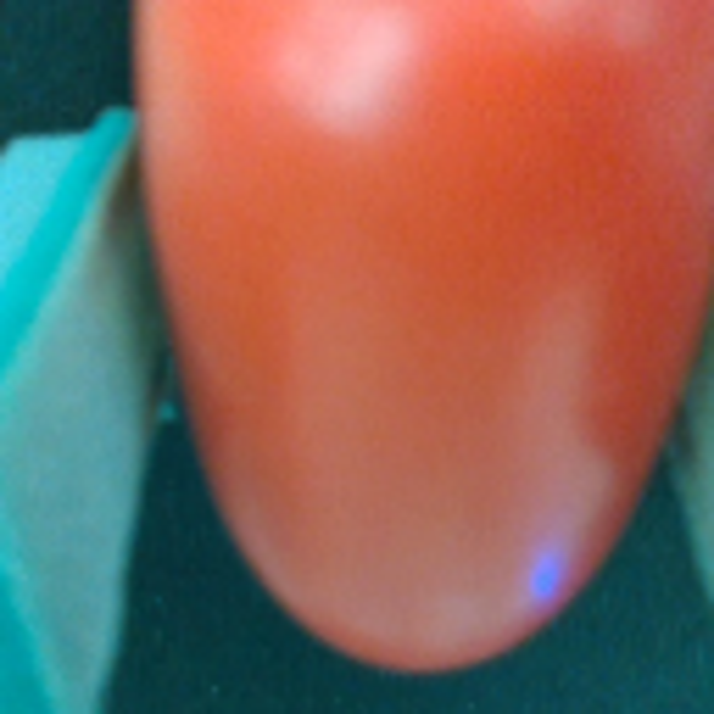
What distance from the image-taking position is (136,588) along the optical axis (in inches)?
4.08

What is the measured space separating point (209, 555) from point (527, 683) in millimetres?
52

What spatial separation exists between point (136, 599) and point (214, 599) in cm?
1.2

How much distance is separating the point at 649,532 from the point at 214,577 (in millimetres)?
63

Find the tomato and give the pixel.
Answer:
(404, 309)

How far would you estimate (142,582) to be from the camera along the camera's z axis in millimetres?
103

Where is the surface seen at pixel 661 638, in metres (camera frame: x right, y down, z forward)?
(0.046, 0.031, 0.104)

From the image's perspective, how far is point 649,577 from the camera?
3.92 inches

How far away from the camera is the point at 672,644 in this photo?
10.5 cm

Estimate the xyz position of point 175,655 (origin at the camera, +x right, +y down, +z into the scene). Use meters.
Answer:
(-0.028, 0.035, 0.108)

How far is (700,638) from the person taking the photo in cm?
10.4

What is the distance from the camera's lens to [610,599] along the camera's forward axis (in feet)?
0.333

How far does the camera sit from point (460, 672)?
4.23 inches

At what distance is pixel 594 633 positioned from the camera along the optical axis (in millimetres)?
104
